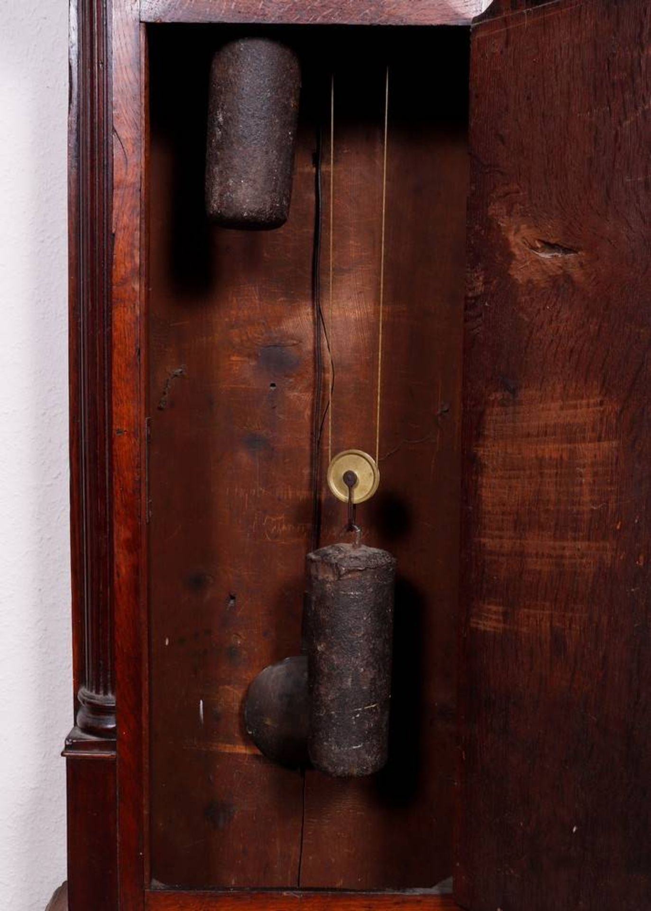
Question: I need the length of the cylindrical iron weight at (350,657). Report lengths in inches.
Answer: roughly 7.9 inches

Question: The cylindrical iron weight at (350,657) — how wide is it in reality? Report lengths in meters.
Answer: roughly 0.071 meters

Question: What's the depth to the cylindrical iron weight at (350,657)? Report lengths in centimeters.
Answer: roughly 135.1 centimeters

